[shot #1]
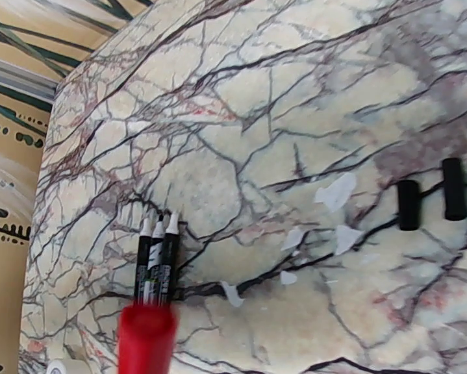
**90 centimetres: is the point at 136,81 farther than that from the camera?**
No

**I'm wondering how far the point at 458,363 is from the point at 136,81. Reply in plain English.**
roughly 51 centimetres

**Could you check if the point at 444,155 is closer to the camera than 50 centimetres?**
Yes

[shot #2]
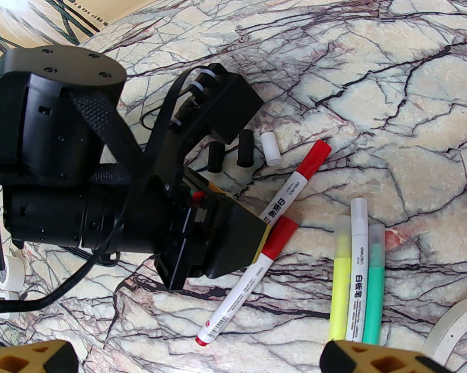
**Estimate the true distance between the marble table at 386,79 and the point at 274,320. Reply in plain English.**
Close to 27 centimetres.

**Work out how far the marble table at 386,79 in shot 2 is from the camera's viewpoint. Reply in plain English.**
Roughly 26 centimetres from the viewpoint.

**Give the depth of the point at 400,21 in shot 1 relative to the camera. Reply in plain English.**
Approximately 31 centimetres.

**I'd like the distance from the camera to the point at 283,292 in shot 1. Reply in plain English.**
That's 32 centimetres.

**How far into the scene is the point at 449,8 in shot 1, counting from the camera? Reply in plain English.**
About 28 centimetres from the camera.

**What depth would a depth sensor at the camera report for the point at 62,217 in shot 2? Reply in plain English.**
15 centimetres from the camera.

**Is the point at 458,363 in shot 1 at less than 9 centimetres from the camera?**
No

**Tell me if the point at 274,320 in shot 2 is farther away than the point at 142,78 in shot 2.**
No

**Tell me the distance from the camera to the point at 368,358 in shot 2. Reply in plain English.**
Approximately 7 centimetres.

